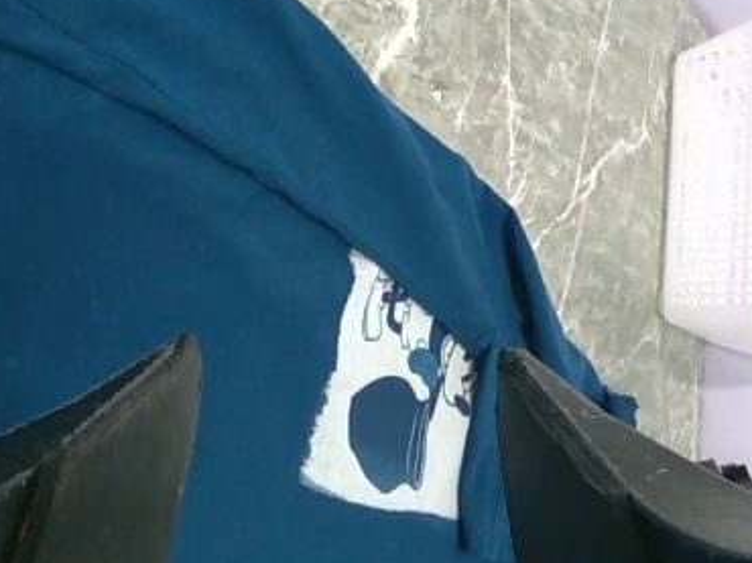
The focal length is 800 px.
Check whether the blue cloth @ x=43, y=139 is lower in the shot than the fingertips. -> no
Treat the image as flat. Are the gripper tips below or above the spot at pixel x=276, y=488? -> above
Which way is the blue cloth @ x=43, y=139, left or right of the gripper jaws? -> left
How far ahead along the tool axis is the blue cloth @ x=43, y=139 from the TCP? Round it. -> 11 centimetres
